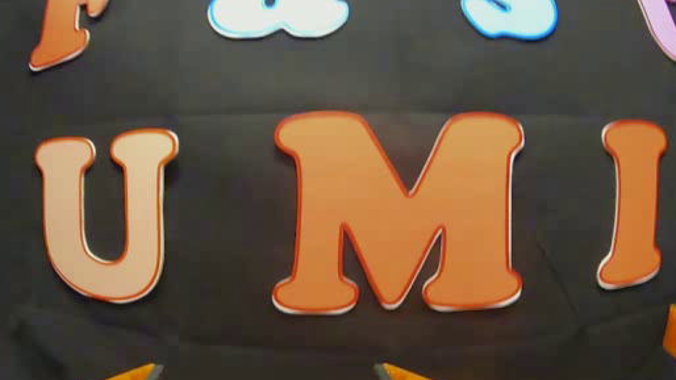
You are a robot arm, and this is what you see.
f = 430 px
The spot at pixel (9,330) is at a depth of 61.8 cm.
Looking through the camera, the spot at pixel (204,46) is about 65.3 cm away.
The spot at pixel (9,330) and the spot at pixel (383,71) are 90.8 cm apart.
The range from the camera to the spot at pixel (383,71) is 63.9 cm.
